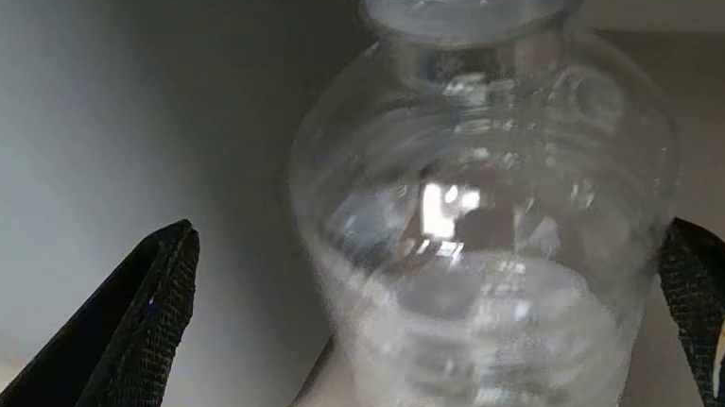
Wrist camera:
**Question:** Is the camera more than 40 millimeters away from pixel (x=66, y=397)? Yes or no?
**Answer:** yes

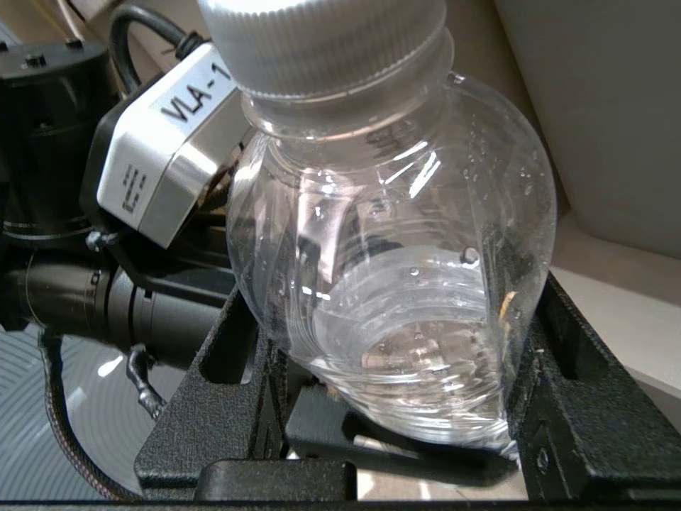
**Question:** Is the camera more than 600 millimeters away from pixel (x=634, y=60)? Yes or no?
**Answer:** no

